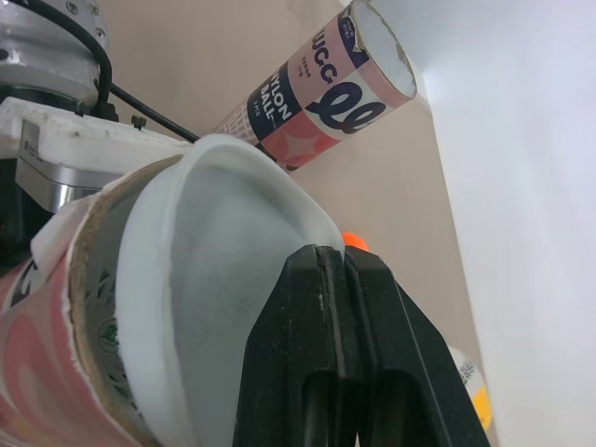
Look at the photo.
- camera depth of the spot at x=60, y=327: 2.4 inches
- Euclidean distance the spot at x=301, y=303 to the white lid near x=218, y=241: 1.5 inches
- depth order the white lid near x=218, y=241 vs the spot at x=301, y=303 - farther: the white lid near x=218, y=241
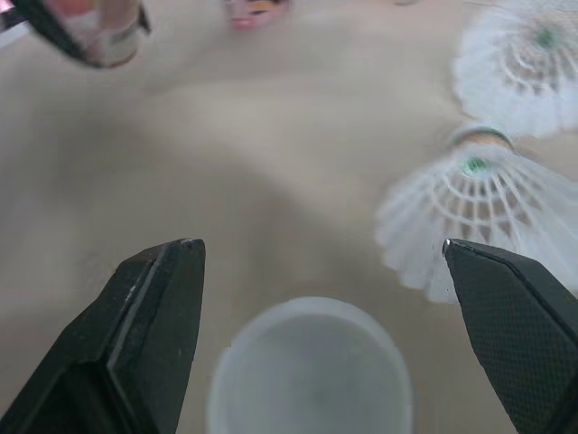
- camera depth of the lid near x=312, y=371: 4.9 inches
- Euclidean distance the lid near x=312, y=371 to the spot at x=198, y=263: 2.4 inches
- depth order the spot at x=198, y=263 vs the spot at x=341, y=238 - farther: the spot at x=341, y=238
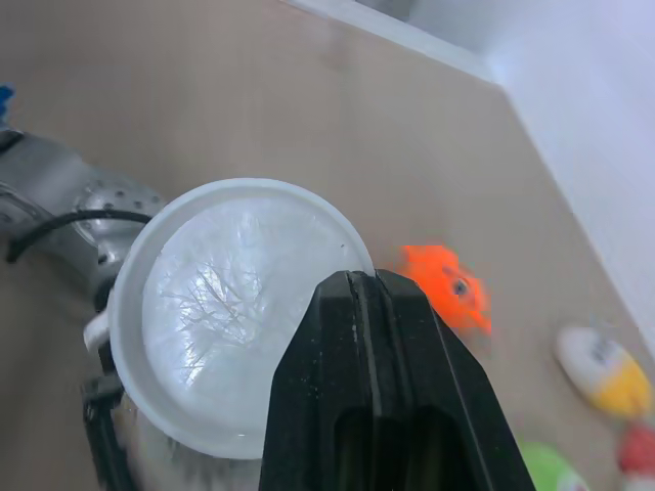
- camera depth of the lid near x=229, y=308: 4.2 inches
- Euclidean distance the lid near x=229, y=308 to the spot at x=218, y=357: 0.5 inches
- depth order the spot at x=218, y=357 vs the spot at x=451, y=295 - farther: the spot at x=451, y=295
